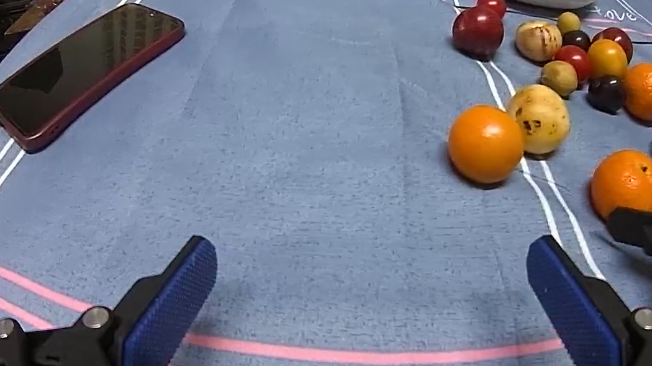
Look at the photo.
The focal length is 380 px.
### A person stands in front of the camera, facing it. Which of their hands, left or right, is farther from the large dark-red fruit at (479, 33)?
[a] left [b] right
[b] right

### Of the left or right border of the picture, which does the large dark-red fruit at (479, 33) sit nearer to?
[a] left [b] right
[b] right

